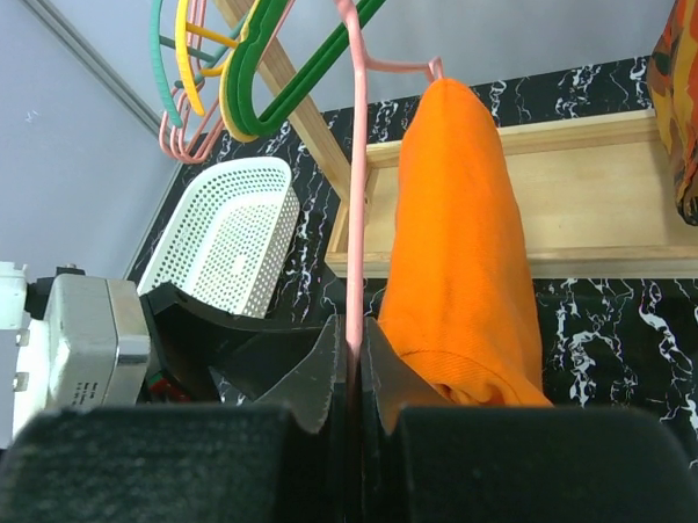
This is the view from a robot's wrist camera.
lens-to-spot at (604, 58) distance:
74.6 centimetres.
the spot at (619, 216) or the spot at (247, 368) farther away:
The spot at (619, 216).
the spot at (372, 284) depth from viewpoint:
69.8 centimetres.
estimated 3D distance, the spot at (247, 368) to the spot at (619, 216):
55.4 centimetres.
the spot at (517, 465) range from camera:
3.0 centimetres.
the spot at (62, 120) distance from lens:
92.2 centimetres.
